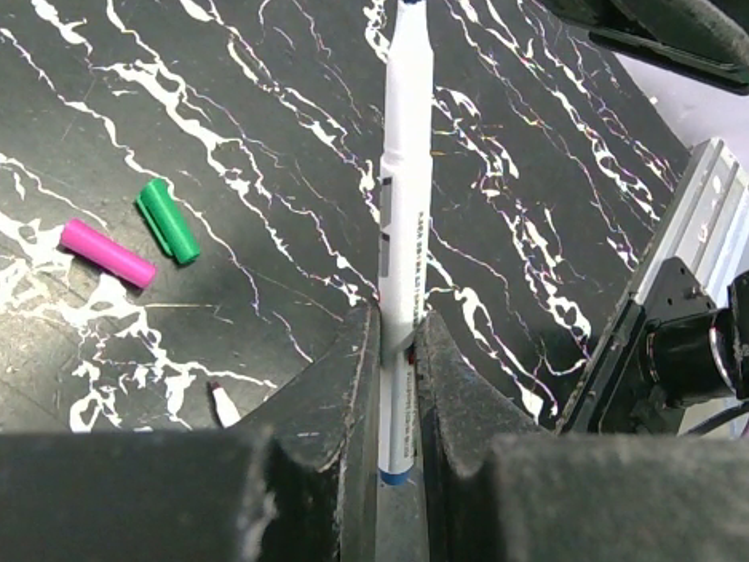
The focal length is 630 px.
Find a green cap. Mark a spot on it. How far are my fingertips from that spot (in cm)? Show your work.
Where the fingertips would meet: pixel (397, 326), depth ~ 14.9 cm
Green cap: pixel (155, 203), depth ~ 29.2 cm
Ahead = object depth - fingertip depth = 29.2 - 14.9 = 14.3 cm
Right of the fingertips ~ -11.5 cm
Down from the fingertips ~ -3.9 cm
Total distance = sqrt(ahead**2 + right**2 + down**2) = sqrt(14.3**2 + (-11.5)**2 + (-3.9)**2) = 18.8 cm
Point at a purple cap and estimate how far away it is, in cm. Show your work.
Pixel: (85, 241)
Edge pixels: (65, 229), (152, 279)
Size in the image = sqrt((152 - 65)**2 + (279 - 229)**2) = 100 px
True size ~ 4.1 cm
Distance = focal length * true size / size in the image = 630 * 4.1 / 100 = 25.8 cm
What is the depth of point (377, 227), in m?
0.373
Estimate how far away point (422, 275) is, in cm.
13.2
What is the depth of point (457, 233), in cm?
40.7
